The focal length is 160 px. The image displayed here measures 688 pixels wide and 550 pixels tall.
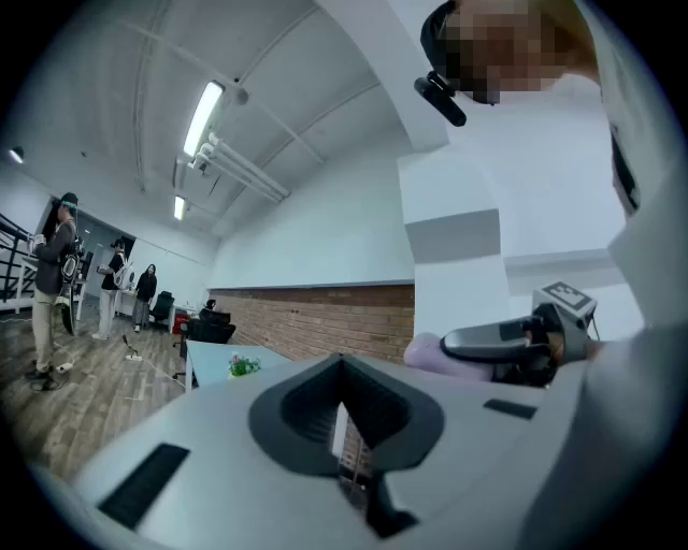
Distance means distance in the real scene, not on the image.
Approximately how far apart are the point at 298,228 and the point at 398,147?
123.8 centimetres

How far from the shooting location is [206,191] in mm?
2110

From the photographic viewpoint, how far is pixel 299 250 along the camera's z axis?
1486mm

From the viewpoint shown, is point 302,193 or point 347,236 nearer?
point 347,236

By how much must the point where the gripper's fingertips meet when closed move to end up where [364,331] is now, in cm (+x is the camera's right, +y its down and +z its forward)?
(13.1, 31.8, 90.6)

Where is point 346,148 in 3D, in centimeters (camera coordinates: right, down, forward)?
(3.8, -151.1, 165.9)

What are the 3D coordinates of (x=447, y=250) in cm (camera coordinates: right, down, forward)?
(48.5, -11.0, 67.6)

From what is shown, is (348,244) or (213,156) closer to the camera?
(348,244)

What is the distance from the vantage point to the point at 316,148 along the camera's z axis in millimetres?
1707

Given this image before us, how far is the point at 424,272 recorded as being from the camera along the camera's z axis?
29.16 inches

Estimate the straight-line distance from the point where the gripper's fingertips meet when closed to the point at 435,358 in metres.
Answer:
0.09

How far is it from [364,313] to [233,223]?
4038 mm

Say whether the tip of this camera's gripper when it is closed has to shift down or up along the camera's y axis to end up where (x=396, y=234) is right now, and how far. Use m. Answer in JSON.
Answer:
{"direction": "up", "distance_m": 0.296}

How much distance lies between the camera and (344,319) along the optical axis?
3.720 feet

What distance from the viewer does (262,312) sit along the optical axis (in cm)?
182.8

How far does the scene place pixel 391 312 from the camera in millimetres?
955

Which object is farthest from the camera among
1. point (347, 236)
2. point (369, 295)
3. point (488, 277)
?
point (347, 236)

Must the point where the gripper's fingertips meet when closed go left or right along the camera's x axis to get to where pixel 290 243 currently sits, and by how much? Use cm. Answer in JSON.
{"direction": "left", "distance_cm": 55.6}

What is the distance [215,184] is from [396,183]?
2696 mm

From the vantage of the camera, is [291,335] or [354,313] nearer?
[354,313]

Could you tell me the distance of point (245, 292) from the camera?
7.528 ft

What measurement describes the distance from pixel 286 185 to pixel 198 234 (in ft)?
11.88

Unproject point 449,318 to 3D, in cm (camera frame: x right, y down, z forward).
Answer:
(45.7, 19.0, 61.2)

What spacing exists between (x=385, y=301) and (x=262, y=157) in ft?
8.34

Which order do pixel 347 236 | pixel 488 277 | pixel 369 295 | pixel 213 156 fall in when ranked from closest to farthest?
pixel 488 277 < pixel 369 295 < pixel 347 236 < pixel 213 156

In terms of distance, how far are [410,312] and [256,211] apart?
326.2 cm

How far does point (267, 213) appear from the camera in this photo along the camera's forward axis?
2412mm
